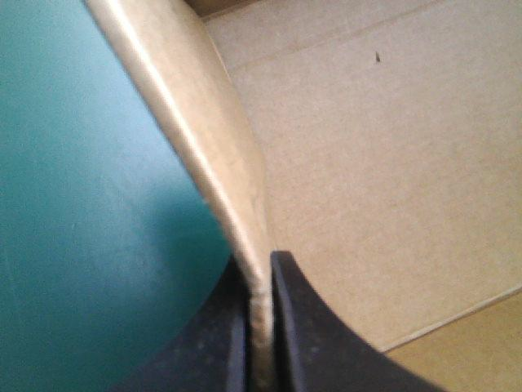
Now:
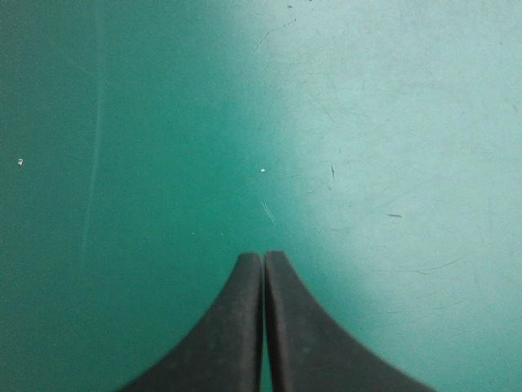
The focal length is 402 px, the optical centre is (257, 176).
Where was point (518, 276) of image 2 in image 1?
out of view
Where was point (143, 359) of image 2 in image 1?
out of view
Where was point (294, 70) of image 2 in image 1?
out of view
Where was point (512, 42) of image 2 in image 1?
out of view
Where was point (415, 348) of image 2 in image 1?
out of view
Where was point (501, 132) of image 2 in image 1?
out of view
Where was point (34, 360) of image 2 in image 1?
out of view
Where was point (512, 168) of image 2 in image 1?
out of view
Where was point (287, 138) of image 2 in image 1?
out of view
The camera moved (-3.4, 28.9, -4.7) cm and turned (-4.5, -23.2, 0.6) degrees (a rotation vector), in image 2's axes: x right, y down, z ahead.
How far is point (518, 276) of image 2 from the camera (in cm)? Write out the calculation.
In image 1: out of view, so can't triangulate
Depth: about 25.5 cm
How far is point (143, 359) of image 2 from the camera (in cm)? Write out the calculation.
In image 1: out of view, so can't triangulate
Depth: about 28.0 cm
